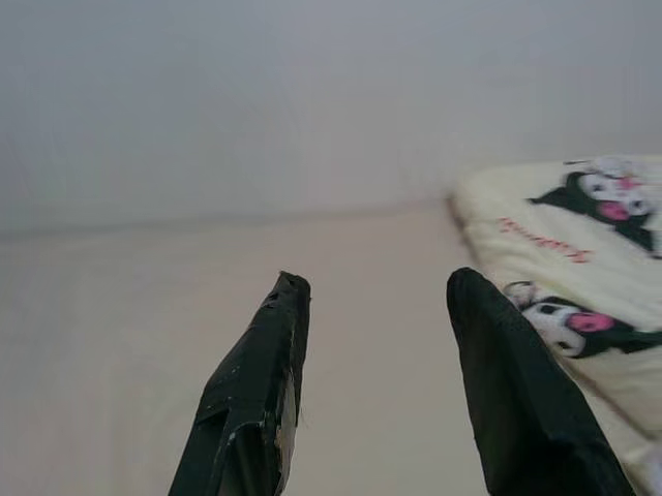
Give the depth of pixel (118,408) relative to the camera. Use cm. Answer in JSON.
Answer: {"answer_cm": 53.9}
Give the depth of pixel (577,120) relative to the camera. Use cm. Answer in JSON.
Answer: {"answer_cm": 84.1}
Give the depth of pixel (327,121) relative to the camera. Use cm. Answer in JSON.
Answer: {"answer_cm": 81.7}
Give the depth of pixel (269,436) relative to the camera. Use cm. Answer in JSON.
Answer: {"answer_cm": 6.2}
Give the depth of pixel (595,197) relative to the camera. Use cm. Answer in JSON.
Answer: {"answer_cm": 74.7}
Give the depth of pixel (574,349) relative to the camera. Use cm. Answer in JSON.
Answer: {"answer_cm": 50.0}
